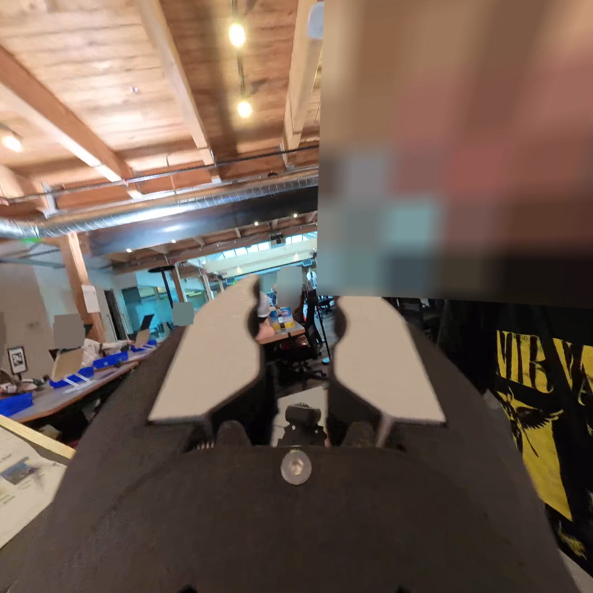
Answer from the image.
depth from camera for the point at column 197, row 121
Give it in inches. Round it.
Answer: Roughly 104 inches from the viewpoint.
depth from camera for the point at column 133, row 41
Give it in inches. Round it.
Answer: The camera is 83 inches from the point at column 133, row 41.
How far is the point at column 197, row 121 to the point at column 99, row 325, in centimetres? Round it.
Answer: I get 340 centimetres.
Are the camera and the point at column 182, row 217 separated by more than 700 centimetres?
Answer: Nope.
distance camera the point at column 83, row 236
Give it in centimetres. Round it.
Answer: Maybe 415 centimetres.
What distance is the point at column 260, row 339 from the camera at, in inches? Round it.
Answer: It's roughly 76 inches from the lens.
